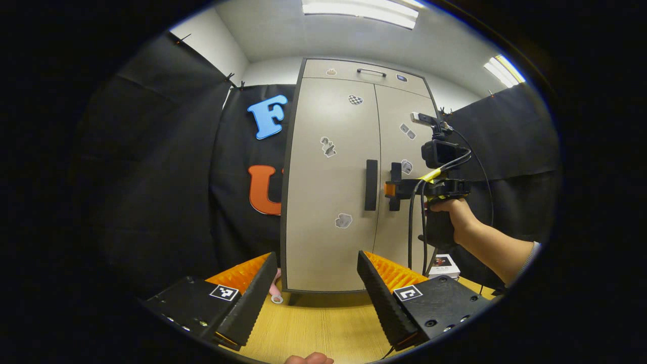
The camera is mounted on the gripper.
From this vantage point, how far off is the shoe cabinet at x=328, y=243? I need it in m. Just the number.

0.412

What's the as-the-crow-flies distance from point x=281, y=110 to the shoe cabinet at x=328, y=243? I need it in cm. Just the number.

93.4

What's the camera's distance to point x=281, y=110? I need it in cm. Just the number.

92.7

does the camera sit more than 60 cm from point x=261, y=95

Yep

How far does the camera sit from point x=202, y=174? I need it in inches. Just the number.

27.7

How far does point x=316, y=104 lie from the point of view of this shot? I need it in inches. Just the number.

17.0

